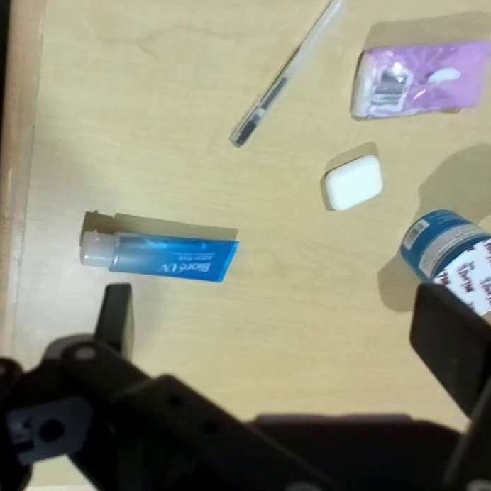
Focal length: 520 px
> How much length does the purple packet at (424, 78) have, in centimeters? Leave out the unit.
11.1
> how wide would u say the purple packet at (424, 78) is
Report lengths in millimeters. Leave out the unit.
58
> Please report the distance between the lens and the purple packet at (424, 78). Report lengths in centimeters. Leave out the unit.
44.0
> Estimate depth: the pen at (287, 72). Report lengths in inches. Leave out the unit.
17.3
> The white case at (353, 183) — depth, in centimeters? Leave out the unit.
48.6
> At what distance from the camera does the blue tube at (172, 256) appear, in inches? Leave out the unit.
19.4
